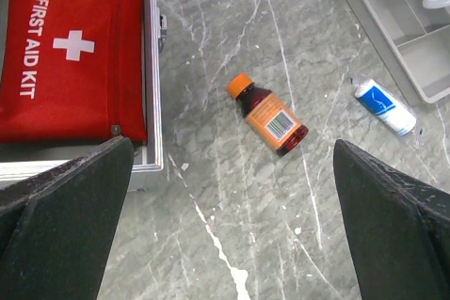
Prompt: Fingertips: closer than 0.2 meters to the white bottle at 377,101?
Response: no

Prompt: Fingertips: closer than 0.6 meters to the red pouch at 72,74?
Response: yes

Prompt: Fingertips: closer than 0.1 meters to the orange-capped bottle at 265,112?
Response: no

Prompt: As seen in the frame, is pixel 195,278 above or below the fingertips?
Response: below

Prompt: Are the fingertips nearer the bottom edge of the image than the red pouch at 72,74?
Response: yes

